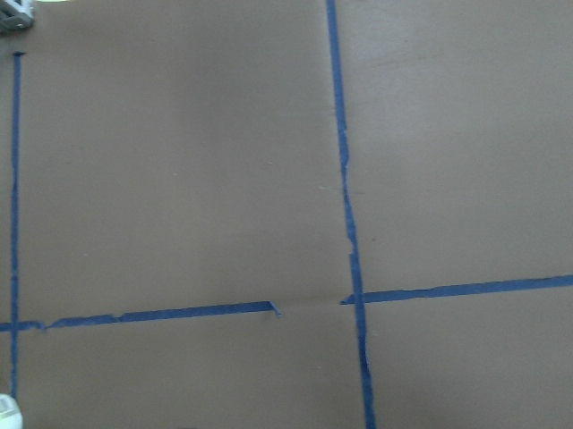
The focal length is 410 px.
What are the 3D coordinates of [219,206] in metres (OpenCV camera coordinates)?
(-0.075, -0.007, 0.455)

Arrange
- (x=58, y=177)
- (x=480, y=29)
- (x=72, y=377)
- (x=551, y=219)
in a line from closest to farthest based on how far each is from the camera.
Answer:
(x=551, y=219)
(x=480, y=29)
(x=72, y=377)
(x=58, y=177)

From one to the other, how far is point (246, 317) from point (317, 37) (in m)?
0.316

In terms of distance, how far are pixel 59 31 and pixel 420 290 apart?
0.531 meters

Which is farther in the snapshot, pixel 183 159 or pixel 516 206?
pixel 183 159

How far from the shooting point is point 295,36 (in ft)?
1.525

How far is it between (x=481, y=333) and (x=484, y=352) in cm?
1.7

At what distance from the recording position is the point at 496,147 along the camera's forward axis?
41.2 cm

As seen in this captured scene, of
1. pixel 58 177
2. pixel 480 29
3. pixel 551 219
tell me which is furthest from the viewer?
pixel 58 177

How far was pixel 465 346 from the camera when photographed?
1.291 feet

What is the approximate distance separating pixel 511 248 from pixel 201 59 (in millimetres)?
390

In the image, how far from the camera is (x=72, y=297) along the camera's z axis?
0.471 meters

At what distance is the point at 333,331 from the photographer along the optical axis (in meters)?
0.416

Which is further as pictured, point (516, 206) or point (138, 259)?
point (138, 259)

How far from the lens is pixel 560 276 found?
387 mm

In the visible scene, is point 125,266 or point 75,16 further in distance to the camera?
point 75,16

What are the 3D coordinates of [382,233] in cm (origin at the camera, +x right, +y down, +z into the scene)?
(9.7, 2.1, 42.1)

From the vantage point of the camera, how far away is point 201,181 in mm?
462

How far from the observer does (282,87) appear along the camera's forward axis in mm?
460

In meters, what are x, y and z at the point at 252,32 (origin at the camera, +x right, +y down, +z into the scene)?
(-0.040, -0.207, 0.475)

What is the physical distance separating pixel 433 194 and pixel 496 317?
0.131m

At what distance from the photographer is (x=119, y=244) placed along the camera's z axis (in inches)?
18.51

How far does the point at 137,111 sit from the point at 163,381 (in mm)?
306
